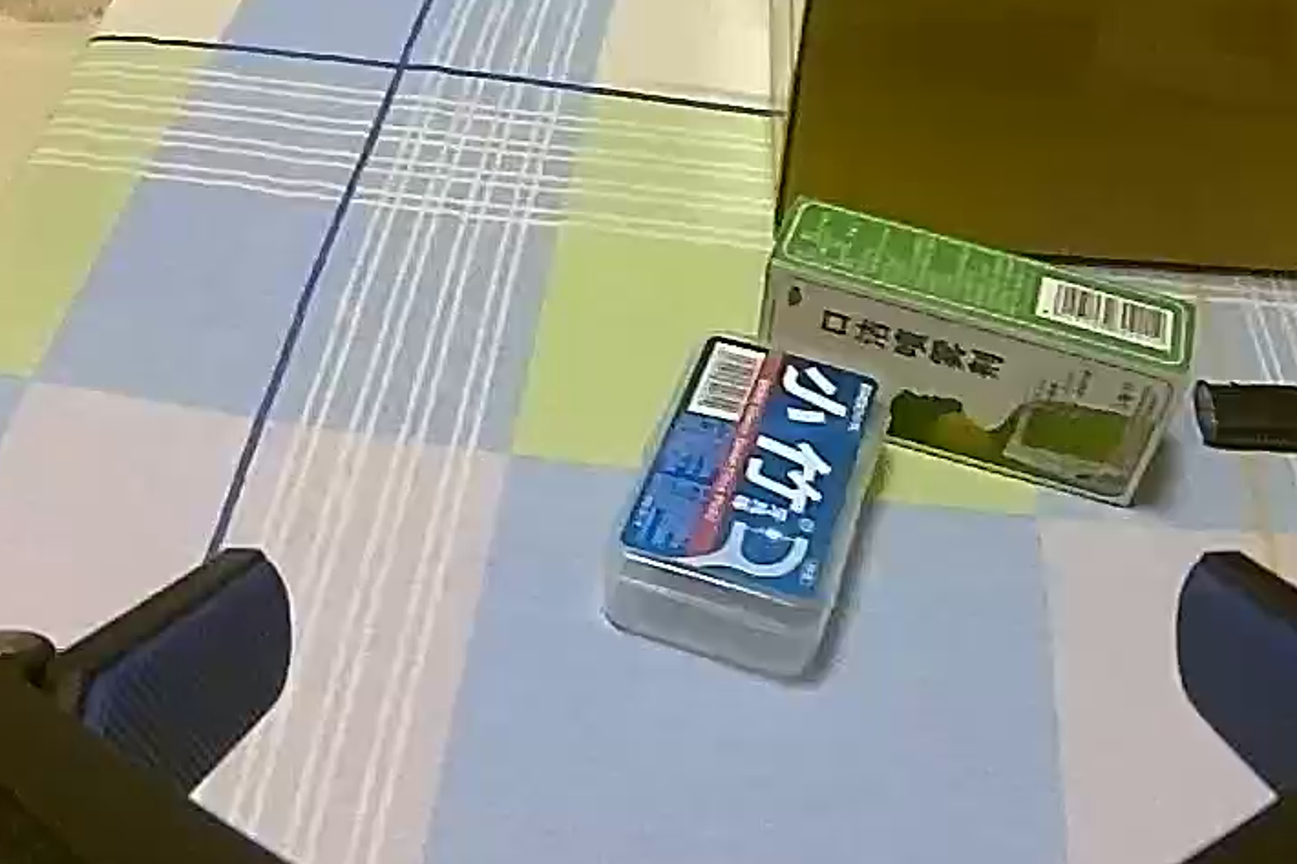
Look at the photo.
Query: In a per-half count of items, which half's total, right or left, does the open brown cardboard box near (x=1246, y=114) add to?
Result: right
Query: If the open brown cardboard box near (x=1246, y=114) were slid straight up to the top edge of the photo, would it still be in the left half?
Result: no
